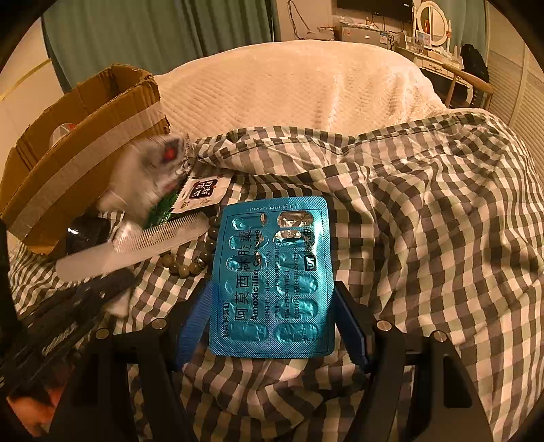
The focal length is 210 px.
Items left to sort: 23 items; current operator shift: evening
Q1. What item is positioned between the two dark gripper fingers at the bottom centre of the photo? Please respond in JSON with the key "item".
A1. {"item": "blue blister pack"}

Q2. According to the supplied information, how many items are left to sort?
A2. 23 items

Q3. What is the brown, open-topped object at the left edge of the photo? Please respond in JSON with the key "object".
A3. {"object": "cardboard box"}

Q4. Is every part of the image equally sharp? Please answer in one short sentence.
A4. No, some items on the left are blurred, whereas the centre is fairly sharp.

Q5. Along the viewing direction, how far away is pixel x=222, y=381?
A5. Pixel x=222, y=381 sits about 11.0 cm away.

